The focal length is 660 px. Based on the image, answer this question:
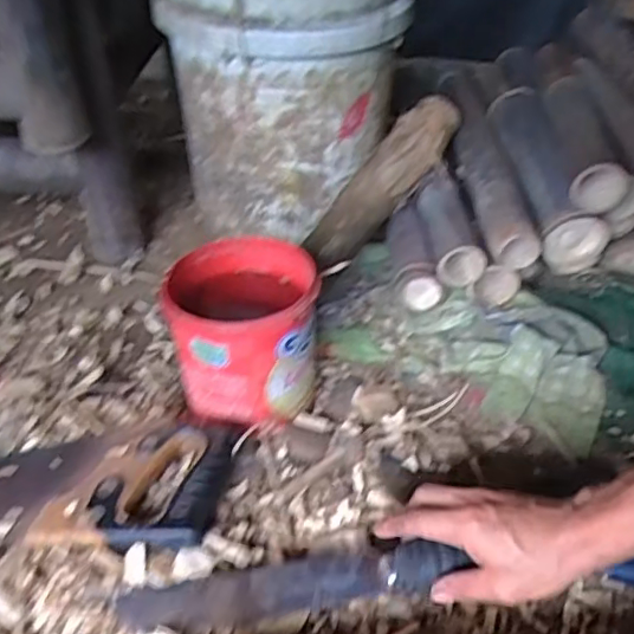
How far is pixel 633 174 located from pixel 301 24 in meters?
0.409

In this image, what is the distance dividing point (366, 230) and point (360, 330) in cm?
11.9

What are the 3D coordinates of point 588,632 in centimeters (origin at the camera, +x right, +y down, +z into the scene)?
(21.4, 24.8, 53.0)

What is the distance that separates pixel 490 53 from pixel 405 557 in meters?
2.031

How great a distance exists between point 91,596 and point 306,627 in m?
0.166

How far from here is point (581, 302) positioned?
0.804m

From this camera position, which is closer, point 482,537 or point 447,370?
point 482,537

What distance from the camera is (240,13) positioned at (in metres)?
0.650

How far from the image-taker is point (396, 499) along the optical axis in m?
0.594

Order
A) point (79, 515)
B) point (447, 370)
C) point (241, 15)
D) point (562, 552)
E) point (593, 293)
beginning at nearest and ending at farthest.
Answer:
point (562, 552)
point (79, 515)
point (241, 15)
point (447, 370)
point (593, 293)

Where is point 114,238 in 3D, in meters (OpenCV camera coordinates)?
(-0.261, -0.102, 0.857)

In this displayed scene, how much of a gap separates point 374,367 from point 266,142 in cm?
28.7

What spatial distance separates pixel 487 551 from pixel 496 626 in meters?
0.106

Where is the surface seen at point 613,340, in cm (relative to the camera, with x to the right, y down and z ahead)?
(34.1, 2.6, 75.6)

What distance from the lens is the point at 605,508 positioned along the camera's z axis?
44.0cm

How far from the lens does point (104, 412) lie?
0.668 m

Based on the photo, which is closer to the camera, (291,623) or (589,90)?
(291,623)

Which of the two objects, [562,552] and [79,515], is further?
[79,515]

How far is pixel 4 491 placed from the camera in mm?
588

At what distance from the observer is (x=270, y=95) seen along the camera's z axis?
721mm

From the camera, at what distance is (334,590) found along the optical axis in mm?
514

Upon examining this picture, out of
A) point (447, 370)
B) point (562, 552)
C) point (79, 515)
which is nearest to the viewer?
point (562, 552)

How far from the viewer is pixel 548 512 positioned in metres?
0.461
